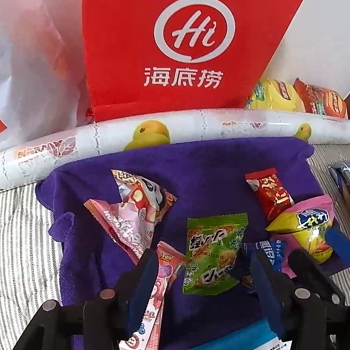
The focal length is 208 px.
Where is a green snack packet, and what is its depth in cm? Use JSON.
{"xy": [213, 253], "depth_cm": 17.6}
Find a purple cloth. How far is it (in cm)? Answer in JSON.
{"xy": [208, 169], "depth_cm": 26.5}
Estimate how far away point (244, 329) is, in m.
0.148
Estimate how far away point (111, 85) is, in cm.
19.4
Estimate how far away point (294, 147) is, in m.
0.292
